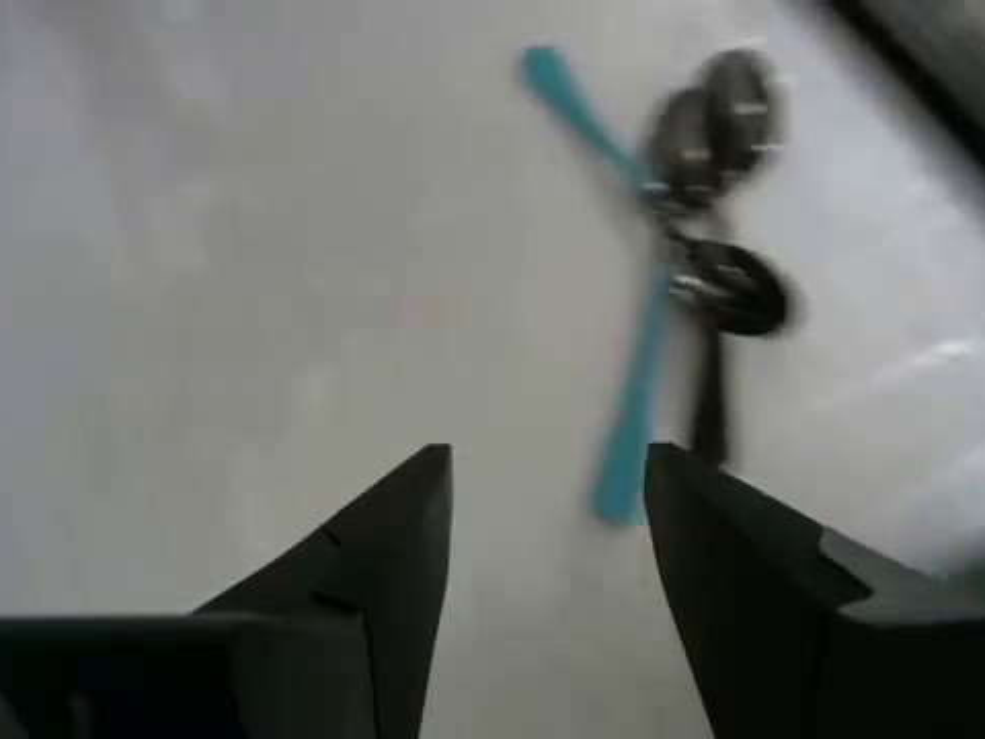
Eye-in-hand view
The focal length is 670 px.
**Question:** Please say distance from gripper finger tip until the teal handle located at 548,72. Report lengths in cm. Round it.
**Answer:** Measured from the fingertips, the teal handle located at 548,72 is 24 cm away.

